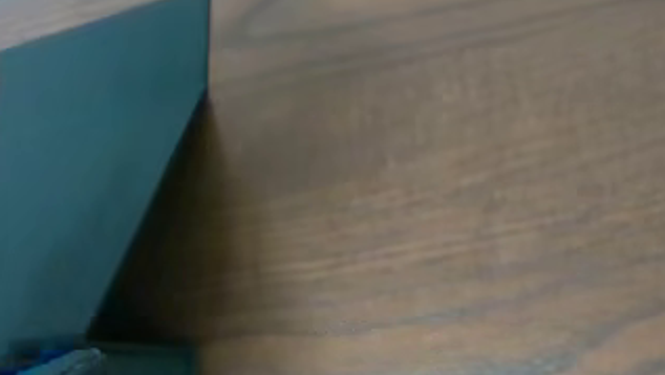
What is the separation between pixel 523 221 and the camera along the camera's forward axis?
1.088ft

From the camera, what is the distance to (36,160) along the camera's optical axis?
0.487 metres

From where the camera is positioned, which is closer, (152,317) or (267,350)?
(267,350)

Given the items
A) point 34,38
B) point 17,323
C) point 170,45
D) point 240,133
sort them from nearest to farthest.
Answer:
point 17,323 < point 240,133 < point 170,45 < point 34,38

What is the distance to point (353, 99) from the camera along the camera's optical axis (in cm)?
39.8

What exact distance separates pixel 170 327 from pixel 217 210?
0.073m

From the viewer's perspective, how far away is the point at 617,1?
333 mm

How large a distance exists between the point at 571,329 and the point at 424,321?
74 millimetres

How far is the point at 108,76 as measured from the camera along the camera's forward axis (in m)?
0.501

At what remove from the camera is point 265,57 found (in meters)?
0.438

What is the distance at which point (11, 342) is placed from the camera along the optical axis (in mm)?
364

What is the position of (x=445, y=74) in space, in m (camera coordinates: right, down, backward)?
(0.064, -0.063, -0.373)

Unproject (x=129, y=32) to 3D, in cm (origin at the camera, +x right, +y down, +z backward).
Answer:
(-14.2, -11.1, -50.3)

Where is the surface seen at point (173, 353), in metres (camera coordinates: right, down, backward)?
(-0.084, 0.089, -0.389)

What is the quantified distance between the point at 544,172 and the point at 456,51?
0.291 ft

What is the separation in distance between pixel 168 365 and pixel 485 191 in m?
0.193

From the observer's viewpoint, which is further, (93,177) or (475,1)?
(93,177)

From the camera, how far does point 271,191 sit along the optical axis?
16.15 inches

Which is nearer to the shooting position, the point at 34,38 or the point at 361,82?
the point at 361,82

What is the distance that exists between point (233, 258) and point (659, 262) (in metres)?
0.236

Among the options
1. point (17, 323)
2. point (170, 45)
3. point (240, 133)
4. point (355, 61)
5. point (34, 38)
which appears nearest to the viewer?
point (17, 323)

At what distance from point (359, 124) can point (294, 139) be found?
43 mm

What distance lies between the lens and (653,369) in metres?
0.286
